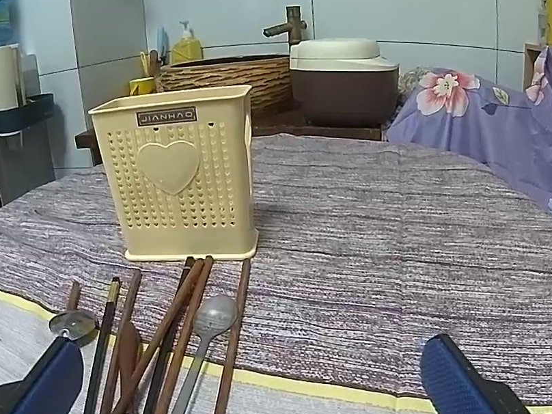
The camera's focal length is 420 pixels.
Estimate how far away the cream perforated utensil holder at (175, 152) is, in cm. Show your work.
Actual span ~ 13.3 cm
Opposite edges: (107, 178), (250, 171)
Span in the image = sqrt((250 - 107)**2 + (178 - 171)**2) = 143 px
Depth = focal length * actual span / span in the image = 420 * 13.3 / 143 = 39.1 cm
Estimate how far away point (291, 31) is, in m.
1.164
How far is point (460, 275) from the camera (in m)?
0.334
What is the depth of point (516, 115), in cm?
74.6
